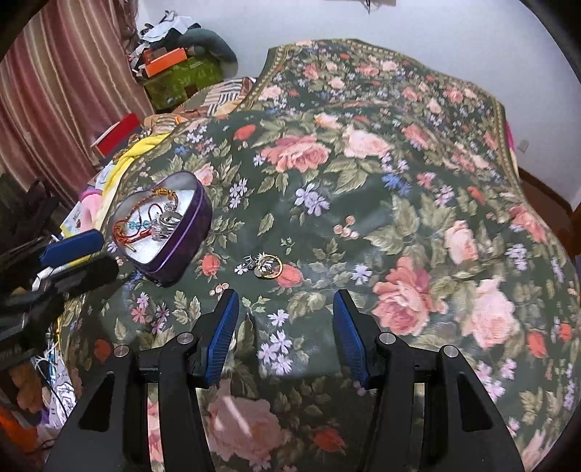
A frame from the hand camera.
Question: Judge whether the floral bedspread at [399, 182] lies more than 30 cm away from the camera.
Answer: No

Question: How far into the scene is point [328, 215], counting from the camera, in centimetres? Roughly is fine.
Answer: 16 cm

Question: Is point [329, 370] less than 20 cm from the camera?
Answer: Yes

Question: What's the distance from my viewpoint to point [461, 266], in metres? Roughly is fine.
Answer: 0.13 m

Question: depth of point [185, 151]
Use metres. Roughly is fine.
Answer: 0.25 m

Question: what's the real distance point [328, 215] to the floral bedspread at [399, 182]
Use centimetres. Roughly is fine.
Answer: 7 cm

